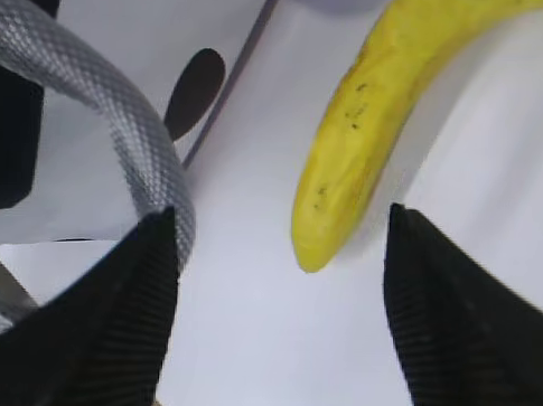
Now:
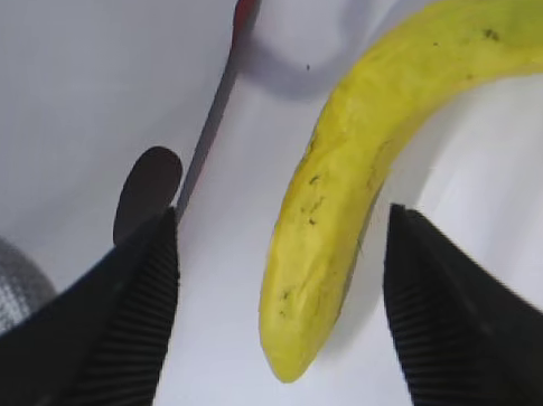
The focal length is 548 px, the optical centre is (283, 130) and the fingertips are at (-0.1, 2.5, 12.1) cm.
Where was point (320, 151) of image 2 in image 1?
[369, 61]
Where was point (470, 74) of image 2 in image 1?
out of view
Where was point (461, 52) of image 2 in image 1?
out of view
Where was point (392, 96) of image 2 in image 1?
[443, 15]
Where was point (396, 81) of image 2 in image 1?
[450, 1]
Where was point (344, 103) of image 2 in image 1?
[397, 18]
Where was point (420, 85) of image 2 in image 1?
[471, 7]
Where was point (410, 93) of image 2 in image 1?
[461, 13]
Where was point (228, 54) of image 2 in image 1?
out of view
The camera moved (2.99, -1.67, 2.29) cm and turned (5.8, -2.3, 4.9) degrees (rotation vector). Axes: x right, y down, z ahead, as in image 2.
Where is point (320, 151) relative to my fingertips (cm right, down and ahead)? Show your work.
In image 1: (369, 61)
Lens distortion: small
Corrected for the turn = (369, 61) rotated by (-5.8, 2.3, -4.9) degrees = (387, 108)
Parallax in x = 387 - 320 = 67 px
Pixels from centre = 387 - 283 = 104 px
Depth = (focal length * move right - pixels from centre * move ahead) / parallax = (548 * 2.99 - 104 * 2.29) / 67 = (1638.52 - 238.16) / 67 = 1400.36 / 67 = 20.9 cm
Right of the camera = (x - centre x) * depth / focal length = (320 - 283) * 20.9 / 548 = 1.4 cm
Down from the camera = (y - centre y) * depth / focal length = (151 - 130) * 20.9 / 548 = 0.8 cm
Offset = (right, down, depth) - fingertips = (1.4, 0.8, 20.9) - (-0.1, 2.5, 12.1) = (1.5, -1.7, 8.8) cm
Between the fingers? no
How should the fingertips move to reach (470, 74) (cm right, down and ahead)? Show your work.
In image 1: out of view, so can't triangulate
Estimated depth: about 18.2 cm
Right of the camera = (x - centre x) * depth / focal length = (470 - 283) * 18.2 / 548 = 6.2 cm
Down from the camera = (y - centre y) * depth / focal length = (74 - 130) * 18.2 / 548 = -1.9 cm
Offset = (right, down, depth) - fingertips = (6.2, -1.9, 18.2) - (-0.1, 2.5, 12.1) = (6.3, -4.4, 6.1) cm
Between the fingers? no
